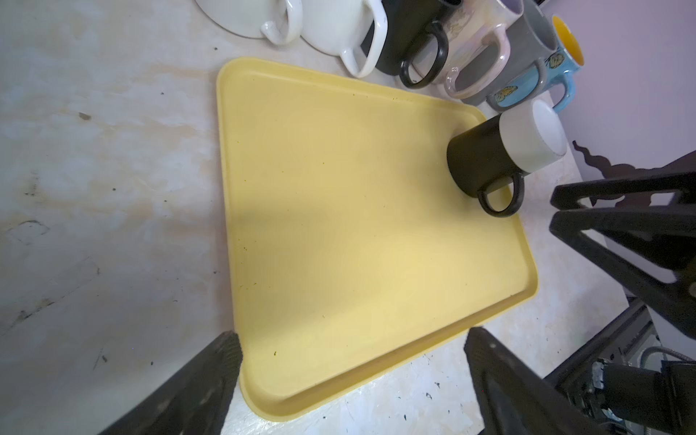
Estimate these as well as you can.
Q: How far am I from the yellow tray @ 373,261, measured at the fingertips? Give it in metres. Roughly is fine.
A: 0.14 m.
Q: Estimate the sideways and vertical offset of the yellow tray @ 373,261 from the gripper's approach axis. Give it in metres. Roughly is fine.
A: 0.02 m right, then 0.06 m down.
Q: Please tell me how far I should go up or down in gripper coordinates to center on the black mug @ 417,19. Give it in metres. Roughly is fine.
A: 0.14 m up.
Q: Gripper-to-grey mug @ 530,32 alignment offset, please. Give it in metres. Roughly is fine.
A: 0.22 m right, then 0.13 m up.
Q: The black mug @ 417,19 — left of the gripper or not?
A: No.
